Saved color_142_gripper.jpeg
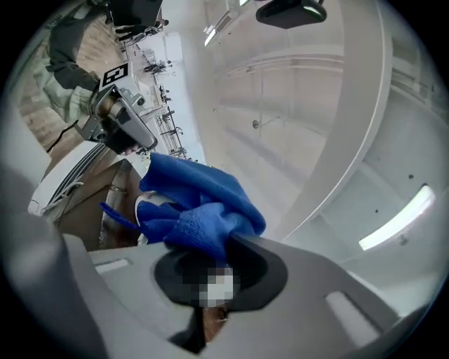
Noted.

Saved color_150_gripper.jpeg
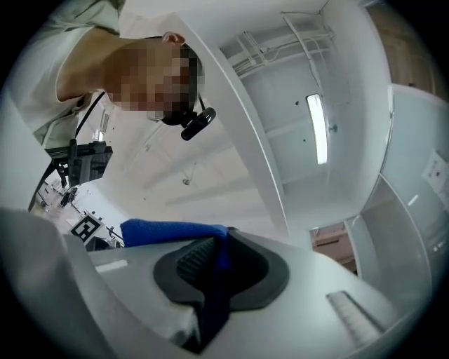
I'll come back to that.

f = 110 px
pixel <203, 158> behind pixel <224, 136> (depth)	16.2in
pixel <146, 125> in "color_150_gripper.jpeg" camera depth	85.3in
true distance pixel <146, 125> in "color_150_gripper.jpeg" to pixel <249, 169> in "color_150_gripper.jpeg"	110.8in
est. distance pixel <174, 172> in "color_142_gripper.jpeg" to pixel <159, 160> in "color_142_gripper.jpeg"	0.9in
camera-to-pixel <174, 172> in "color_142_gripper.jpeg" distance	3.8in
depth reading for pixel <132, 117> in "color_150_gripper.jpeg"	80.8in
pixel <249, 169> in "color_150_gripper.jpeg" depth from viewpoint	41.2in
